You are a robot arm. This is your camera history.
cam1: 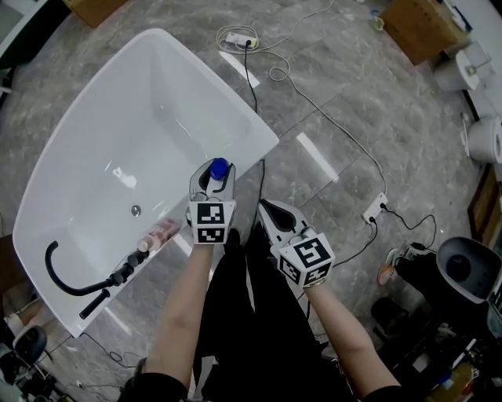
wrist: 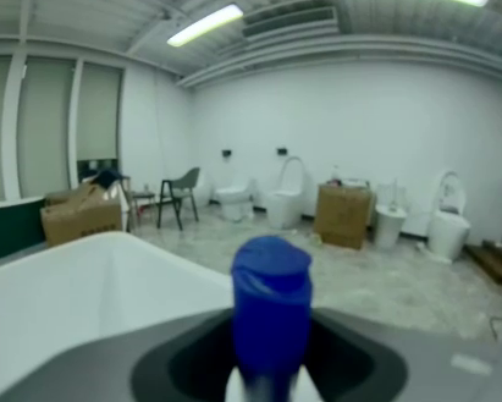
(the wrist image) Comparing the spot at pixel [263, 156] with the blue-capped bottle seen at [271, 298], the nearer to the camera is the blue-capped bottle seen at [271, 298].
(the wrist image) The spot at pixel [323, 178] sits 2.53 m from the camera.
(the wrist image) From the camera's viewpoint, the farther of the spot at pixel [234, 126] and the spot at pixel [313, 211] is the spot at pixel [234, 126].
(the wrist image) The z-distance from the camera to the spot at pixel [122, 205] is 1.66 m.
